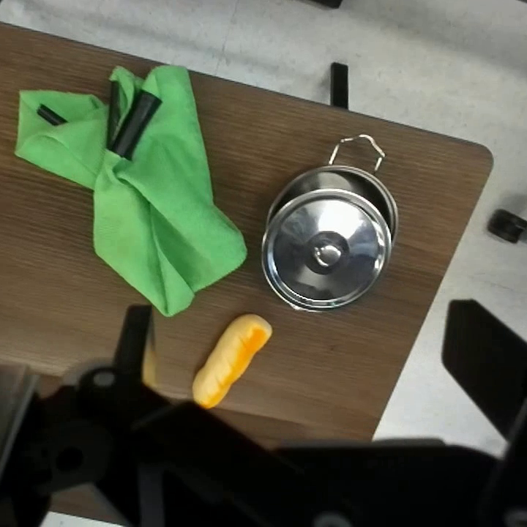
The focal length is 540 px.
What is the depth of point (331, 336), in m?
0.471
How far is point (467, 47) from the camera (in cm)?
106.0
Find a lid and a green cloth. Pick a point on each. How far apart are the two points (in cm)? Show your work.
Lid: pixel (326, 238), depth ≈ 40.9 cm
Green cloth: pixel (167, 240), depth ≈ 42.1 cm
Difference in the image plane ≈ 12.2 cm
Depth difference = 42.1 − 40.9 = 1.2 cm
Straight-line distance = √(difference in the image plane² + depth difference²) = √(12.2² + 1.2²) = 12.3 cm
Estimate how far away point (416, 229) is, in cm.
43.9
